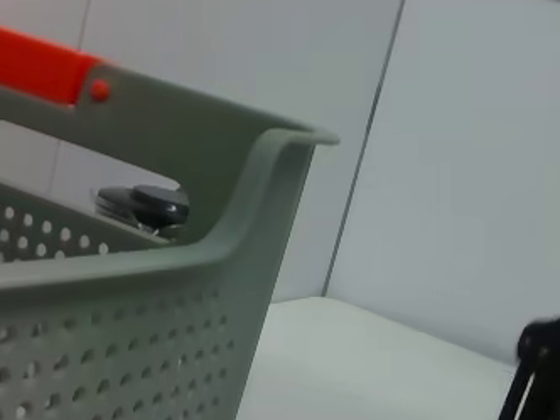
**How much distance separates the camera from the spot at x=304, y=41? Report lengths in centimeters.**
80.7 cm

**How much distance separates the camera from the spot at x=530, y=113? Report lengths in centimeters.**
87.5 cm

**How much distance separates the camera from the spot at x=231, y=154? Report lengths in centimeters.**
39.4 cm

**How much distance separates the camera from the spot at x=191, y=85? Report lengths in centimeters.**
70.3 cm

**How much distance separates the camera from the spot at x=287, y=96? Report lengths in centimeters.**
80.9 cm

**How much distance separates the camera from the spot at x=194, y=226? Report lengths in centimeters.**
40.4 cm

